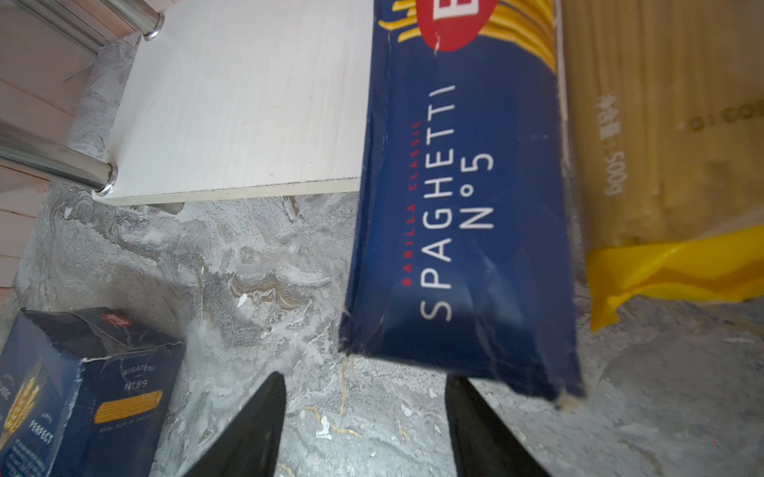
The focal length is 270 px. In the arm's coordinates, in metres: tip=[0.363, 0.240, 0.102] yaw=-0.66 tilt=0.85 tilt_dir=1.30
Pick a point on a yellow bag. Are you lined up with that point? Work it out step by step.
Yellow bag: at (661, 123)
Spot straight below the gripper: (415, 356)
Error right in the picture ≈ 0.096 m
Error up in the picture ≈ 0.070 m
Picture right, in the arm's axes = (cos(yaw), sin(yaw)) = (cos(-0.66), sin(-0.66)) = (0.790, -0.613)
Picture up, in the arm's axes = (-sin(yaw), cos(yaw)) = (0.613, 0.790)
Move = error right · picture right + error up · picture up = 0.096 · (0.790, -0.613) + 0.070 · (0.613, 0.790) = (0.119, -0.004) m
New position = tip + move = (0.363, 0.240) + (0.119, -0.004) = (0.482, 0.236) m
Distance to move = √(0.119² + (-0.004)²) = 0.119 m
Lined up (within 0.02 m)? 0.119 ≥ 0.02, so no
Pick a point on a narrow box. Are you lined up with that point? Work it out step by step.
Narrow box: at (455, 207)
Spot straight below the gripper: (415, 356)
Error right in the picture ≈ 0.039 m
Error up in the picture ≈ 0.049 m
Picture right, in the arm's axes = (cos(yaw), sin(yaw)) = (cos(-0.66), sin(-0.66)) = (0.790, -0.613)
Picture up, in the arm's axes = (-sin(yaw), cos(yaw)) = (0.613, 0.790)
Move = error right · picture right + error up · picture up = 0.039 · (0.790, -0.613) + 0.049 · (0.613, 0.790) = (0.061, 0.015) m
New position = tip + move = (0.363, 0.240) + (0.061, 0.015) = (0.424, 0.255) m
Distance to move = √(0.061² + 0.015²) = 0.063 m
Lined up (within 0.02 m)? 0.063 ≥ 0.02, so no
